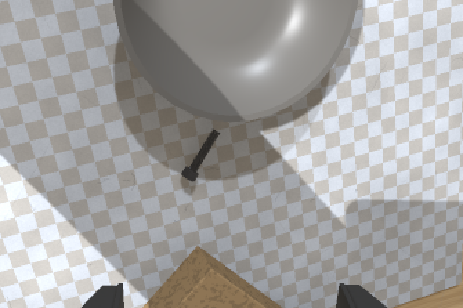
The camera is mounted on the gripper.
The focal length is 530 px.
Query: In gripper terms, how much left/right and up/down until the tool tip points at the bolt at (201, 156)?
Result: Left by 0.3 inches and up by 0.1 inches
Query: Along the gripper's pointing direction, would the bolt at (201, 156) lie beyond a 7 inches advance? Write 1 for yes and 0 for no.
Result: 0
